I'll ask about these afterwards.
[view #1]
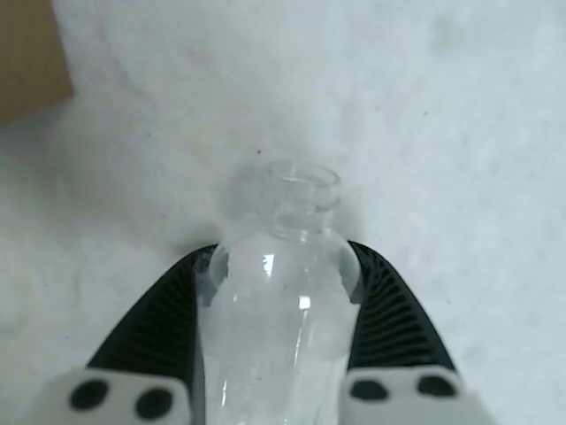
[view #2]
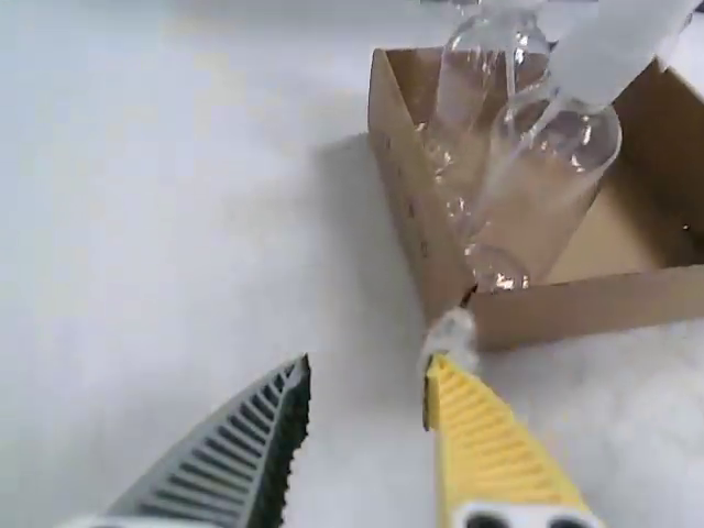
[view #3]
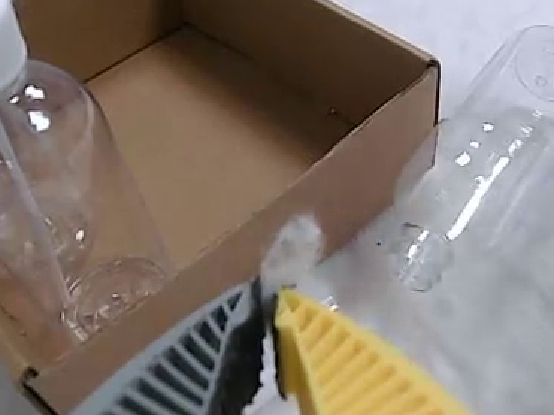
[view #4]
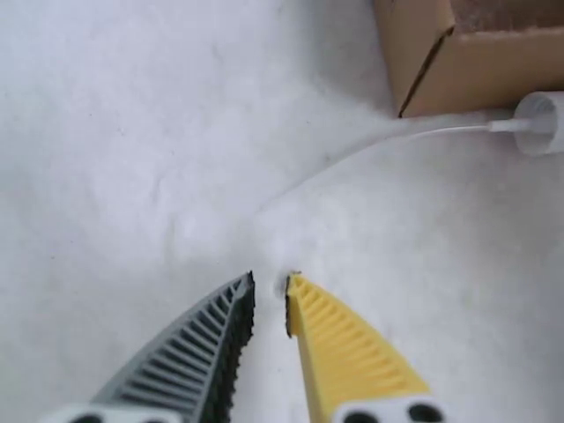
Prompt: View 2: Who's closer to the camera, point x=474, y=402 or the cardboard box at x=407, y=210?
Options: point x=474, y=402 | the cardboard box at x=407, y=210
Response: point x=474, y=402

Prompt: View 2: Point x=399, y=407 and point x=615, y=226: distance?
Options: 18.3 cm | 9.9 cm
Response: 18.3 cm

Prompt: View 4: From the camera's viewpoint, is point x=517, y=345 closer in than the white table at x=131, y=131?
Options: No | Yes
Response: Yes

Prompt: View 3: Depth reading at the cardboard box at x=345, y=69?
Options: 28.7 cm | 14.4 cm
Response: 28.7 cm

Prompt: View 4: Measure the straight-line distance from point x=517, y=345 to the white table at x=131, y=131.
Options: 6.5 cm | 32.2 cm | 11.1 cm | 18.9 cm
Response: 18.9 cm

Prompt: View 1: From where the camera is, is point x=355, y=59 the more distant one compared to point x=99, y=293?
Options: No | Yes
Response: No

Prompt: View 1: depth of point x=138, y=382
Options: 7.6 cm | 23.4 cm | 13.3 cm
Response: 7.6 cm

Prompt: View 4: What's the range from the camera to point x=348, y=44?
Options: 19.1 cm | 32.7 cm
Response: 19.1 cm

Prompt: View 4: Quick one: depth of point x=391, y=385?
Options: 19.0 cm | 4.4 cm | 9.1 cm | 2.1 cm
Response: 9.1 cm

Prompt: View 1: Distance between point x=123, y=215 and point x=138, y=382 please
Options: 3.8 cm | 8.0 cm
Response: 8.0 cm

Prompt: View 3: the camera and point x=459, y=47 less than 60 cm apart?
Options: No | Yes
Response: Yes

